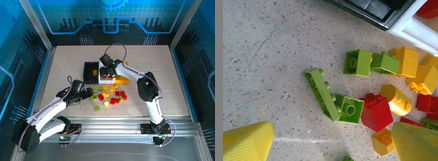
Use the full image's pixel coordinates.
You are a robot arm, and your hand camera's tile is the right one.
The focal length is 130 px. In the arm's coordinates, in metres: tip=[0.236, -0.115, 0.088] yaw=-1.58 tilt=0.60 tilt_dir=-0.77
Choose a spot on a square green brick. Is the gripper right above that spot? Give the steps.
Square green brick: pixel (350, 110)
Where the gripper would land: (305, 104)
Offset right in the image ~ 0.055 m
Offset up in the image ~ -0.008 m
Image right, in the arm's axes = (cos(yaw), sin(yaw)) = (cos(-1.58), sin(-1.58)) = (-0.009, -1.000)
Image up, in the arm's axes = (-sin(yaw), cos(yaw)) = (1.000, -0.009)
Move = offset right * image right + offset up * image up = 0.055 * (-0.009, -1.000) + (-0.008) * (1.000, -0.009) = (-0.008, -0.055) m
Target = tip + move = (0.236, -0.115) + (-0.008, -0.055) = (0.228, -0.170) m
Distance to move = sqrt((-0.008)**2 + (-0.055)**2) = 0.056 m
Lined up (within 0.02 m)? 0.056 >= 0.02, so no
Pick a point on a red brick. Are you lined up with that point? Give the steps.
Red brick: pixel (377, 111)
Where the gripper would land: (305, 104)
Offset right in the image ~ 0.087 m
Offset up in the image ~ -0.011 m
Image right, in the arm's axes = (cos(yaw), sin(yaw)) = (cos(-1.58), sin(-1.58)) = (-0.009, -1.000)
Image up, in the arm's axes = (-sin(yaw), cos(yaw)) = (1.000, -0.009)
Move = offset right * image right + offset up * image up = 0.087 * (-0.009, -1.000) + (-0.011) * (1.000, -0.009) = (-0.012, -0.087) m
Target = tip + move = (0.236, -0.115) + (-0.012, -0.087) = (0.224, -0.202) m
Distance to move = sqrt((-0.012)**2 + (-0.087)**2) = 0.088 m
Lined up (within 0.02 m)? 0.088 >= 0.02, so no
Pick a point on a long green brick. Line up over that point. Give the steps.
Long green brick: pixel (322, 93)
Where the gripper would land: (305, 104)
Offset right in the image ~ 0.011 m
Offset up in the image ~ 0.017 m
Image right, in the arm's axes = (cos(yaw), sin(yaw)) = (cos(-1.58), sin(-1.58)) = (-0.009, -1.000)
Image up, in the arm's axes = (-sin(yaw), cos(yaw)) = (1.000, -0.009)
Move = offset right * image right + offset up * image up = 0.011 * (-0.009, -1.000) + 0.017 * (1.000, -0.009) = (0.017, -0.011) m
Target = tip + move = (0.236, -0.115) + (0.017, -0.011) = (0.253, -0.126) m
Distance to move = sqrt(0.017**2 + (-0.011)**2) = 0.02025 m
Lined up before moving (within 0.02 m)? 0.02025 >= 0.02, so no
